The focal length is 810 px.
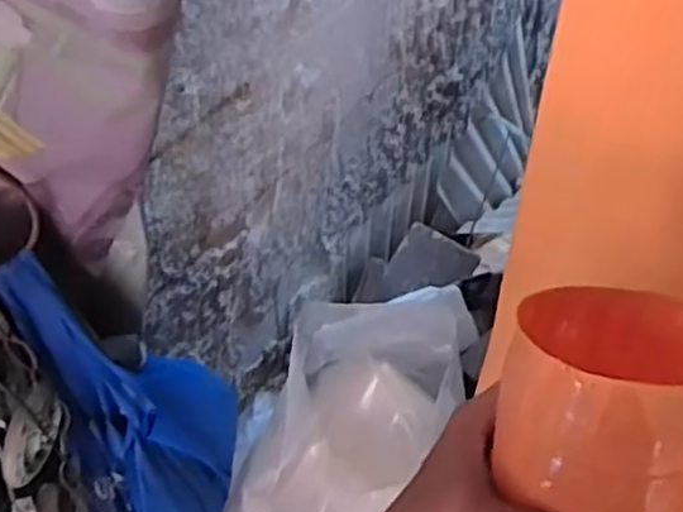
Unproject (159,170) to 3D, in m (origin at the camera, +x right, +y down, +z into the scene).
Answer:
(-0.229, -0.108, 1.011)

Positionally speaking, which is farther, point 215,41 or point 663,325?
point 215,41

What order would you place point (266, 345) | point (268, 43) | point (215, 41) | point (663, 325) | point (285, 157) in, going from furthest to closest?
point (266, 345) > point (285, 157) > point (268, 43) > point (215, 41) > point (663, 325)

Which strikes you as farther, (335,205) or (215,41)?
(335,205)

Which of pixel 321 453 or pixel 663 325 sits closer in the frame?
pixel 663 325

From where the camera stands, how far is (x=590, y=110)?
15.98 inches

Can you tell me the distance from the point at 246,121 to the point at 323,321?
300mm

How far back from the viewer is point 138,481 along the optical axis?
2.772 ft

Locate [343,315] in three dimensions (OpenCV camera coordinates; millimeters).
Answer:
(2, 79, 1067)

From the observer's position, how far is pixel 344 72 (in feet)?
4.310

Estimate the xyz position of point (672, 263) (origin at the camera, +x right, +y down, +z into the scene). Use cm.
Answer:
(17.1, 0.4, 42.8)

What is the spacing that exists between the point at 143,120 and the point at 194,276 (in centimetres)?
60.9

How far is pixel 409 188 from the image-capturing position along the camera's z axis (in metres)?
1.705

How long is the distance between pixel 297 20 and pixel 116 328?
53.8cm

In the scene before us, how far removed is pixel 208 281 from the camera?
1.193 m

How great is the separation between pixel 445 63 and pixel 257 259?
59.8cm

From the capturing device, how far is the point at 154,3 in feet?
1.473

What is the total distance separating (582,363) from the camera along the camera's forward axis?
383 millimetres

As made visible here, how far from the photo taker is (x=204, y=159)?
1075mm

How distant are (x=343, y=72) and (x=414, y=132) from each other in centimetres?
35.4

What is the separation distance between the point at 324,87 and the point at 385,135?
0.913 ft

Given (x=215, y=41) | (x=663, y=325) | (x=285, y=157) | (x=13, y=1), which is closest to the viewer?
(x=663, y=325)

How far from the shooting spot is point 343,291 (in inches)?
64.19
